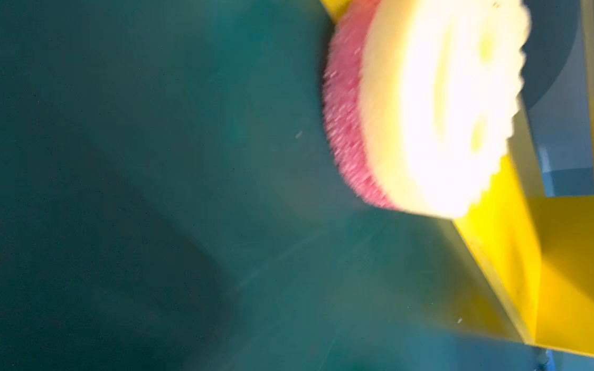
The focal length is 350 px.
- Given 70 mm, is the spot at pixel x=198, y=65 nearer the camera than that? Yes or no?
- no
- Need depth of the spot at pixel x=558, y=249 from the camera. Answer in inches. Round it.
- 18 in
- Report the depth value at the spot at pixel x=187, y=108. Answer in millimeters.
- 104 mm
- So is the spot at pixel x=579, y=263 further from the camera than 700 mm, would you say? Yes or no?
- no
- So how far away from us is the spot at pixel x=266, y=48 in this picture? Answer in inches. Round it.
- 5 in
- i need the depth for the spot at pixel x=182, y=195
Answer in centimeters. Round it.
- 10 cm
